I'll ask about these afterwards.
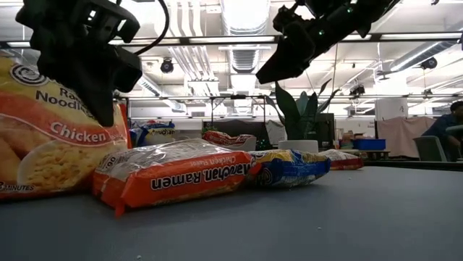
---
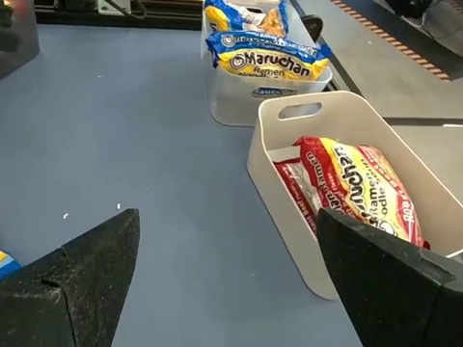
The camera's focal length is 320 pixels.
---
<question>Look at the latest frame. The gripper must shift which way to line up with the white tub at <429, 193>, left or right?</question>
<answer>I'd say right.</answer>
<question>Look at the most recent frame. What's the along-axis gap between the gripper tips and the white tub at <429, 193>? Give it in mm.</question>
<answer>170 millimeters forward.</answer>
